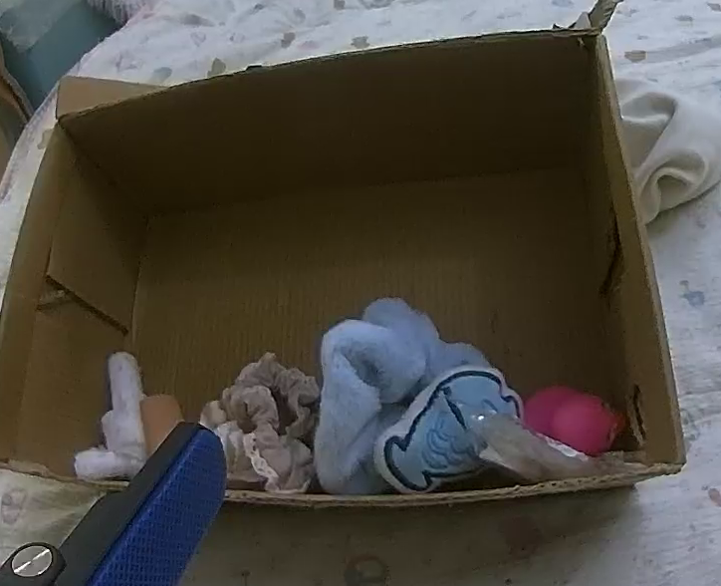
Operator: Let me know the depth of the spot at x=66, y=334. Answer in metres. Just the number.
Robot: 0.302
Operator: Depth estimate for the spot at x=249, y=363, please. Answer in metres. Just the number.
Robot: 0.311
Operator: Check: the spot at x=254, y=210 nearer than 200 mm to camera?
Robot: no
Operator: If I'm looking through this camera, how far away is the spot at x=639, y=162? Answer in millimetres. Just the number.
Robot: 321
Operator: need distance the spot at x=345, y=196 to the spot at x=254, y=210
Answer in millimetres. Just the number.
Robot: 58
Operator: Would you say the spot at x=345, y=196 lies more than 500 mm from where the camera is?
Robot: no
